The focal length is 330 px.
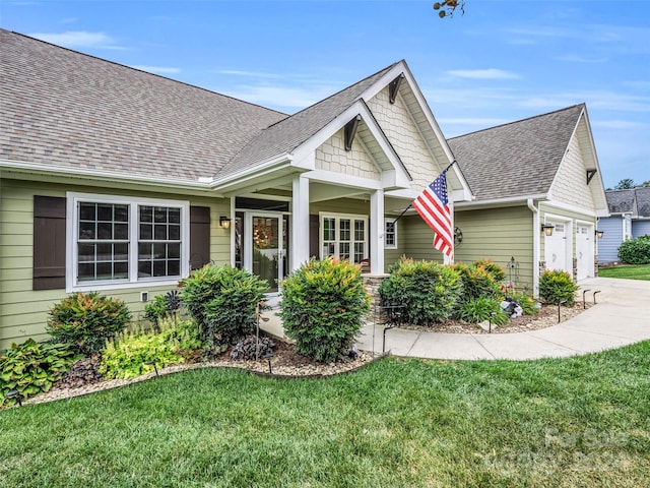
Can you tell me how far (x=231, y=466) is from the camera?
2467mm

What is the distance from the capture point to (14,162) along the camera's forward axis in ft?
16.4

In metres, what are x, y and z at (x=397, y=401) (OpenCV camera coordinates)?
(0.74, 1.60, 3.41)

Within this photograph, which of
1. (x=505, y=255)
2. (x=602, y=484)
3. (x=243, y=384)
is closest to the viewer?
(x=602, y=484)

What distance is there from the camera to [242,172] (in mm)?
6082

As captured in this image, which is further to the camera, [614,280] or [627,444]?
[614,280]

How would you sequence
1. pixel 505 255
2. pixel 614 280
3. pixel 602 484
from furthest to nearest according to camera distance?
1. pixel 614 280
2. pixel 505 255
3. pixel 602 484

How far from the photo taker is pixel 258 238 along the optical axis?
8.40 m

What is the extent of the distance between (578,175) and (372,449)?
13.7m

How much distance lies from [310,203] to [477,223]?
542 cm

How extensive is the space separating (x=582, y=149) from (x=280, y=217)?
11.4 meters

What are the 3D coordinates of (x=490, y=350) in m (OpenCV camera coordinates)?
(2.50, 1.61, 5.07)

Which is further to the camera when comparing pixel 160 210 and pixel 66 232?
pixel 160 210

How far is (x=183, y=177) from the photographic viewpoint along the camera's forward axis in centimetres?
671

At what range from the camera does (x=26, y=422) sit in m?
3.27

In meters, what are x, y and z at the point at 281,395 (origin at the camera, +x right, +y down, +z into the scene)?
(-0.46, 1.63, 3.58)

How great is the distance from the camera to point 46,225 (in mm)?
5578

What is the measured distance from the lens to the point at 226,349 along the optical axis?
5168mm

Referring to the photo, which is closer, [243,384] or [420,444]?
[420,444]

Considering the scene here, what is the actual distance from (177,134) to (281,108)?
8.37 metres

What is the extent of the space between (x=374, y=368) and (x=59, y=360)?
432 cm

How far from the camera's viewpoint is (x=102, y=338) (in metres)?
5.09

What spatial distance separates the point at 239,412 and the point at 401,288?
13.5 feet
